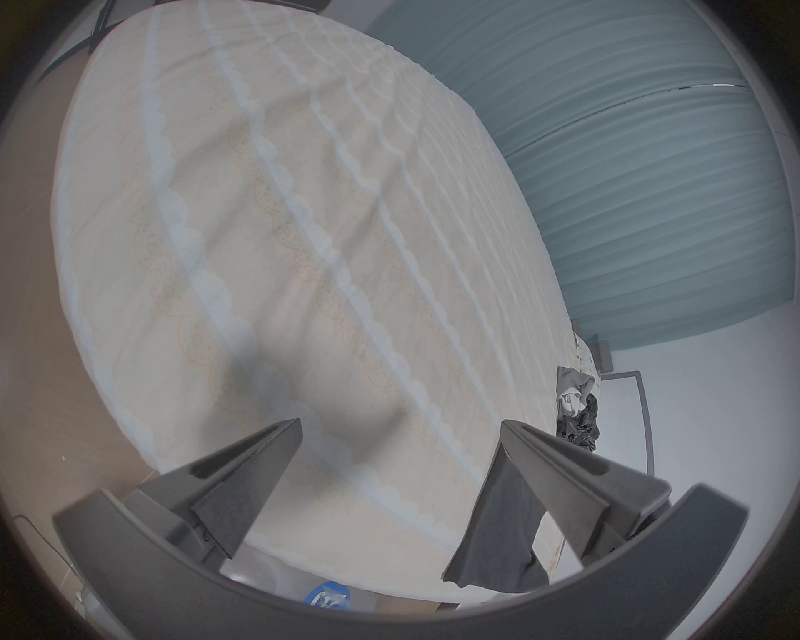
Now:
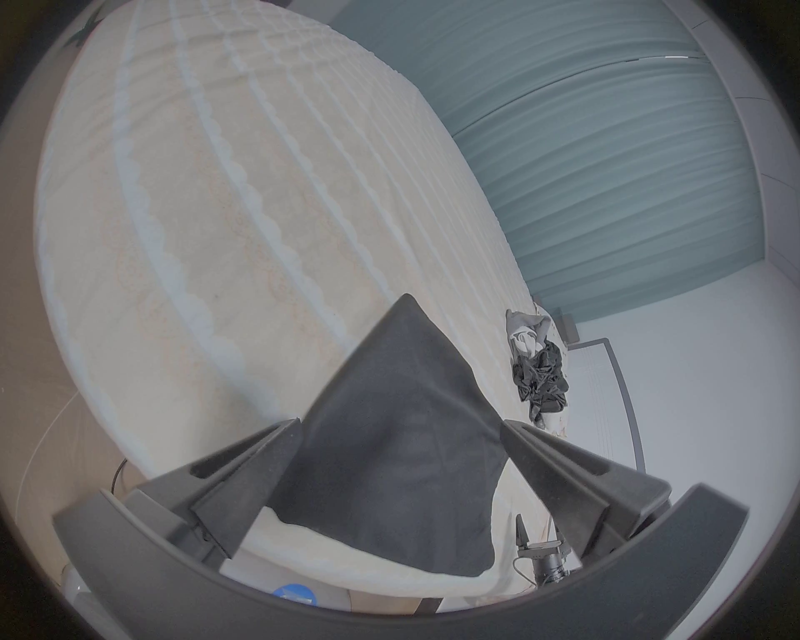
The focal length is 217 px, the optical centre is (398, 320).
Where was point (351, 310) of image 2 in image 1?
[485, 460]
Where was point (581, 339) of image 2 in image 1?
[615, 369]
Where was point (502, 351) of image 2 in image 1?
[552, 415]
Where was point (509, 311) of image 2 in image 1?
[559, 369]
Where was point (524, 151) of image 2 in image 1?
[575, 179]
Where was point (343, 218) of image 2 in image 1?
[480, 385]
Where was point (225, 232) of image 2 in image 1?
[429, 459]
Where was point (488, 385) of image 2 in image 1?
hidden
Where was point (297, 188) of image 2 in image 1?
[456, 378]
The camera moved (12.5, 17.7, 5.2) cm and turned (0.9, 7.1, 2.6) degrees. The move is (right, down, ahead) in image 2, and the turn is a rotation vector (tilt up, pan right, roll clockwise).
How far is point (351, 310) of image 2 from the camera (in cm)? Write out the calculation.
Match in image 1: (485, 460)
Lens distortion: too large to triangulate
Estimated depth ≈ 18.0 cm
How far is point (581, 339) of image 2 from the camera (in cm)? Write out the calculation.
Match in image 1: (615, 369)
Lens distortion: too large to triangulate
Estimated depth ≈ 134.7 cm
